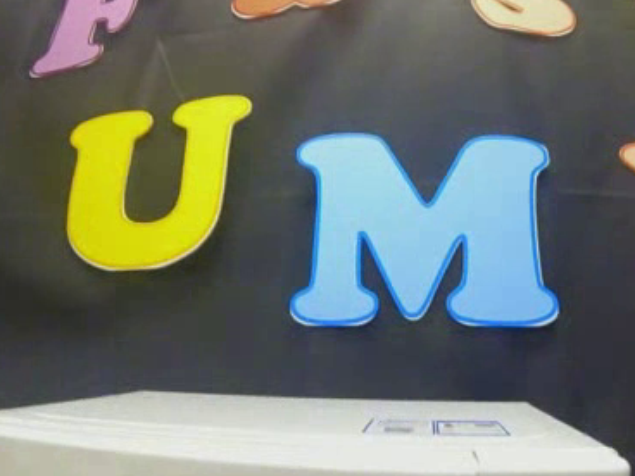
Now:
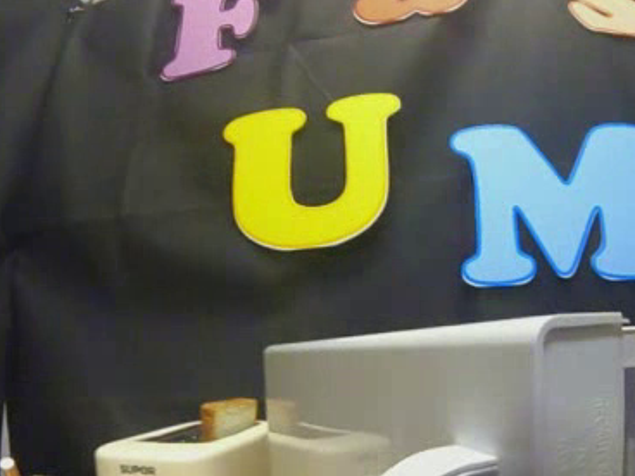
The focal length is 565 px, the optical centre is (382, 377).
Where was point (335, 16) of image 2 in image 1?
[213, 9]
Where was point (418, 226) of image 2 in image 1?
[254, 250]
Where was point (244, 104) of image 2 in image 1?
[99, 104]
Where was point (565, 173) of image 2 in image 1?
[427, 193]
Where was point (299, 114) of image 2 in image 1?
[146, 117]
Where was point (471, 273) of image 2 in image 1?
[301, 309]
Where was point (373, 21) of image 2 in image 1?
[249, 14]
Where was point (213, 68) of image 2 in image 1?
[79, 64]
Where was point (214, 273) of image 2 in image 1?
[43, 290]
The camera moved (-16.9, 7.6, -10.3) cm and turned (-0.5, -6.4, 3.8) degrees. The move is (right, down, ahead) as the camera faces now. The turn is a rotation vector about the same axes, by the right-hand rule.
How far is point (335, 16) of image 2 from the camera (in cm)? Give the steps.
Same point in image 1: (213, 9)
Lens distortion: too large to triangulate
Depth: about 89.9 cm
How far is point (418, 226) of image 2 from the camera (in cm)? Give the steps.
Same point in image 1: (254, 250)
Lens distortion: too large to triangulate
Depth: about 84.7 cm
